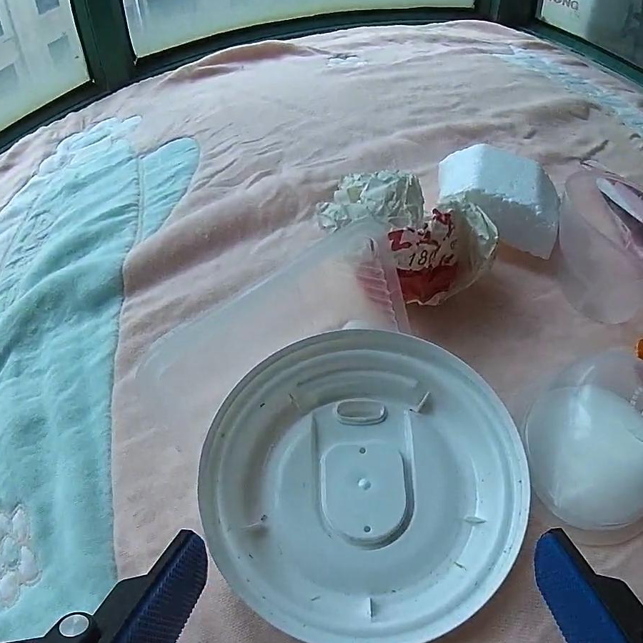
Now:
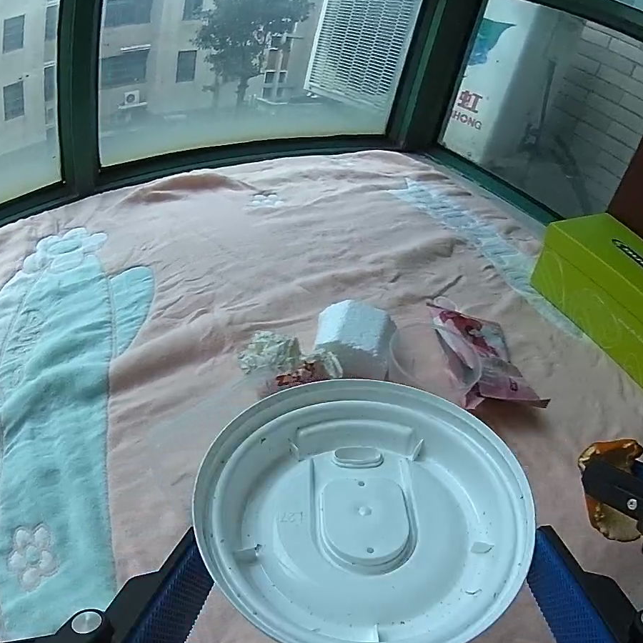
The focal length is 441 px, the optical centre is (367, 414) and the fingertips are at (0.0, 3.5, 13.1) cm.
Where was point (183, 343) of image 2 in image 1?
[234, 211]
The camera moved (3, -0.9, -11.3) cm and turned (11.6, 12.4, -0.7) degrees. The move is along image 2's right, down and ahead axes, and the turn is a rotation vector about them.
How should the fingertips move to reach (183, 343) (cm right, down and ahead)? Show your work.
Same point in image 1: (234, 211)
Lens distortion: too large to triangulate
Depth ≈ 31.2 cm
Right of the camera ≈ -14.0 cm
Down from the camera ≈ -5.5 cm
From the fingertips = (right, down, depth) − fingertips = (-14.0, -5.5, 31.2) − (0.0, 3.5, 13.1) = (-14.0, -9.0, 18.1) cm
Would closing now pinch that exact spot? no
